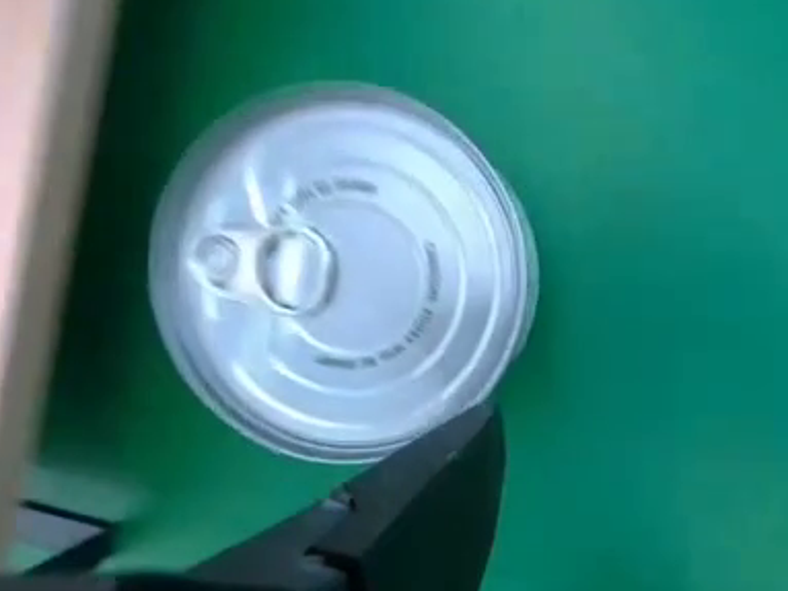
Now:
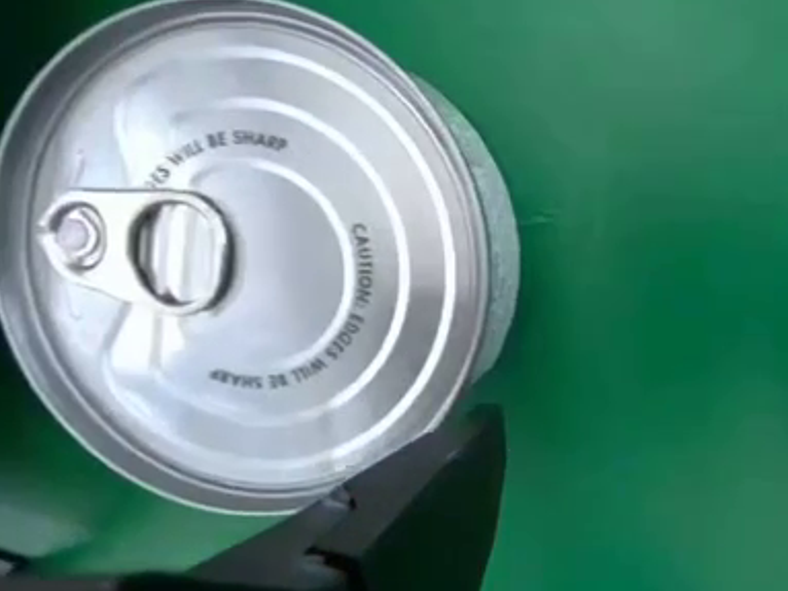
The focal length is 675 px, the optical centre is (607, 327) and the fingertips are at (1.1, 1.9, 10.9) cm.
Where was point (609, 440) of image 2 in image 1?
[608, 409]
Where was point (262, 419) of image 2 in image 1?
[353, 391]
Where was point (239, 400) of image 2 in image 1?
[337, 378]
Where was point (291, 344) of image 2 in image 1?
[378, 334]
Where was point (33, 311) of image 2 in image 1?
[182, 316]
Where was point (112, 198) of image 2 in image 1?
[244, 232]
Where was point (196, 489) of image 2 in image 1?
[297, 446]
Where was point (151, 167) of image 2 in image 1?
[275, 209]
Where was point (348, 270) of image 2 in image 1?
[422, 277]
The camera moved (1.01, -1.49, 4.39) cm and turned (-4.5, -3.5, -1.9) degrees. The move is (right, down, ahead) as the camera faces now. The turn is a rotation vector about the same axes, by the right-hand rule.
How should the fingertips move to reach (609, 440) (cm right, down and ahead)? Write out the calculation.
In image 1: (608, 409)
Lens distortion: small
Corrected for the turn = (608, 409) rotated by (4.5, 3.5, 1.9) degrees = (647, 356)
Parallax in y = 356 - 440 = -84 px
Pixels from centre = 356 - 327 = 29 px
Depth = (focal length · move down - pixels from centre · move ahead) / parallax = (675 · (-1.49) - 29 · 4.39) / (-84) = (-1005.75 - 127.31) / (-84) = -1133.06 / (-84) = 13.5 cm
Right of the camera = (x - centre x) · depth / focal length = (609 - 607) · 13.5 / 675 = 0.0 cm
Down from the camera = (y - centre y) · depth / focal length = (440 - 327) · 13.5 / 675 = 2.3 cm
Offset = (right, down, depth) - fingertips = (0.0, 2.3, 13.5) - (1.1, 1.9, 10.9) = (-1.1, 0.4, 2.6) cm
If I closed now, would that point be between the fingertips? no
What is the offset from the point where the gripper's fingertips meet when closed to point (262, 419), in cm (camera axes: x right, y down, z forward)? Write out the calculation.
In image 1: (353, 391)
Lens distortion: small
Corrected for the turn = (353, 391) rotated by (4.5, 3.5, 1.9) degrees = (399, 329)
Parallax in x = 399 - 262 = 137 px
Pixels from centre = 399 - 607 = -208 px
Depth = (focal length · move right - pixels from centre · move ahead) / parallax = (675 · 1.01 - (-208) · 4.39) / 137 = (681.75 - (-913.12)) / 137 = 1594.87 / 137 = 11.6 cm
Right of the camera = (x - centre x) · depth / focal length = (262 - 607) · 11.6 / 675 = -5.9 cm
Down from the camera = (y - centre y) · depth / focal length = (419 - 327) · 11.6 / 675 = 1.6 cm
Offset = (right, down, depth) - fingertips = (-5.9, 1.6, 11.6) - (1.1, 1.9, 10.9) = (-7.0, -0.3, 0.7) cm
If I closed now, would that point be between the fingertips? no
